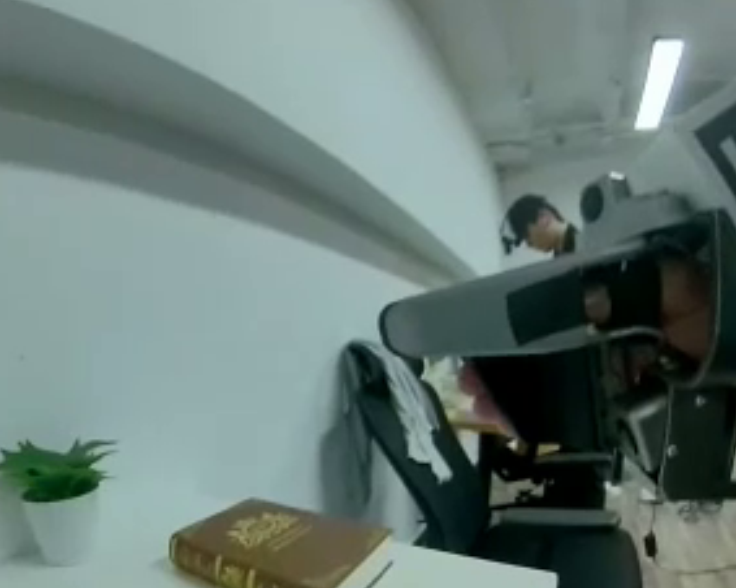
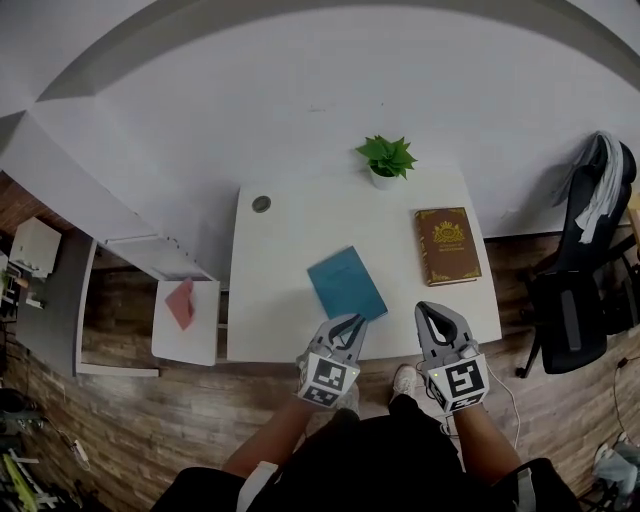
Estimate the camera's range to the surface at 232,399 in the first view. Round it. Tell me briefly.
That's 76 cm.
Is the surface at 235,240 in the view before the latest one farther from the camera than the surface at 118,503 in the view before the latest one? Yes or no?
Yes
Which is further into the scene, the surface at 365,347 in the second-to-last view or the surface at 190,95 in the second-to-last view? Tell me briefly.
The surface at 365,347 in the second-to-last view sits farther back.
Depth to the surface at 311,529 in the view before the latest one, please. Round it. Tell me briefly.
About 41 cm from the camera.
